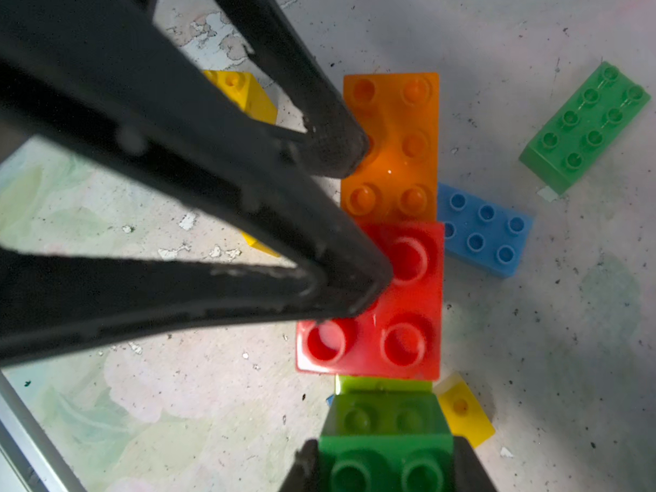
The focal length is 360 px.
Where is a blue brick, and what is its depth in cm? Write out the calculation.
Location: (485, 230)
Edge pixels: (465, 259), (486, 202)
Apparent size = √((486 - 465)² + (259 - 202)²) = 61 px
Real size ≈ 3.1 cm
Distance from the camera = focal length × real size / apparent size = 360 × 3.1 / 61 = 18.3 cm
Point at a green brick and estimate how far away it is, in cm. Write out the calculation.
Location: (574, 136)
Edge pixels: (562, 107), (607, 147)
Apparent size = √((607 - 562)² + (147 - 107)²) = 60 px
Real size ≈ 3.1 cm
Distance from the camera = focal length × real size / apparent size = 360 × 3.1 / 60 = 18.6 cm
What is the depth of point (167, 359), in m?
0.223
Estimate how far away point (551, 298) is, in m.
0.207
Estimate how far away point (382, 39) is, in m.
0.247
